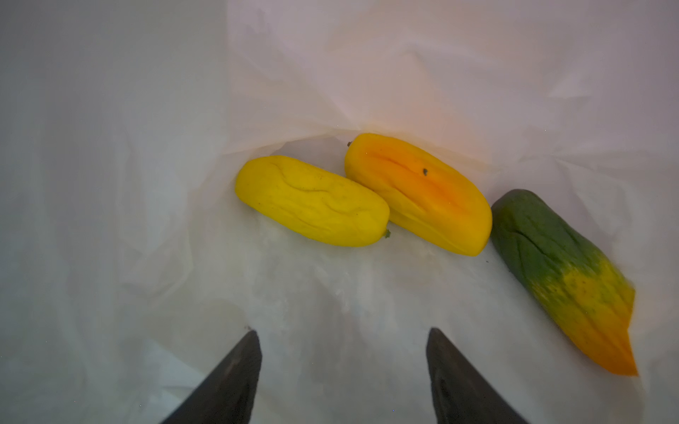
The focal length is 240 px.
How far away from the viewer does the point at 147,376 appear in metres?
0.15

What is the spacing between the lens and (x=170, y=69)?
0.913 feet

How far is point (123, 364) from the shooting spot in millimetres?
151

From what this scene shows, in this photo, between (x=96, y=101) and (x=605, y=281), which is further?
(x=96, y=101)

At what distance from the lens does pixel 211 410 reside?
62mm

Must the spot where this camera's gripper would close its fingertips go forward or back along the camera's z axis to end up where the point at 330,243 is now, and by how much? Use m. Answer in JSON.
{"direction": "forward", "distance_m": 0.081}

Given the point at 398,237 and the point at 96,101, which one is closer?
the point at 398,237

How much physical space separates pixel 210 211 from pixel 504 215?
0.802 ft

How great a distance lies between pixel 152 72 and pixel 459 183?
0.34m

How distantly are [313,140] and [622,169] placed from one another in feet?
1.07

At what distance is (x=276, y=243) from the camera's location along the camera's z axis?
19.2 centimetres

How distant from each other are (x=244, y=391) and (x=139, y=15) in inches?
18.18

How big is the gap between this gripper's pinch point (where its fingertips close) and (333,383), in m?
0.08

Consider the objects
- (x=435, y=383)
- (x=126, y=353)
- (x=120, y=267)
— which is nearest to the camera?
(x=435, y=383)

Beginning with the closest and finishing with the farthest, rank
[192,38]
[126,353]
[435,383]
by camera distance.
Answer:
[435,383] → [126,353] → [192,38]

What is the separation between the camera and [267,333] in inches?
6.45

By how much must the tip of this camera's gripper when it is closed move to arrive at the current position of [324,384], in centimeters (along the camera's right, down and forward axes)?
(-1.0, 5.7, 5.8)

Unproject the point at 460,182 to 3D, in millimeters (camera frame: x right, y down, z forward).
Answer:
(90, -17, 180)

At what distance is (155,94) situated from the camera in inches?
10.18

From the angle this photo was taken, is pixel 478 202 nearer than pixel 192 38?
Yes

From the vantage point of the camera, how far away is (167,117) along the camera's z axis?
24.5 centimetres

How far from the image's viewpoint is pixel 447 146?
0.25m

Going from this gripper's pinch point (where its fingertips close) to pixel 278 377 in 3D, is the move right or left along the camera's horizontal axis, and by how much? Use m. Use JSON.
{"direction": "left", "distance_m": 0.039}

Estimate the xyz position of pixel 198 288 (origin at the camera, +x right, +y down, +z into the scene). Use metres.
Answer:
(-0.104, 0.056, 0.174)

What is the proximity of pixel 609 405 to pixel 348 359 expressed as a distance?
0.18 m

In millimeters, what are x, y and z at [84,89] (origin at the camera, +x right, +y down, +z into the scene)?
(-275, -117, 255)

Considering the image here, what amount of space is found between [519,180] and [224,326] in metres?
0.29
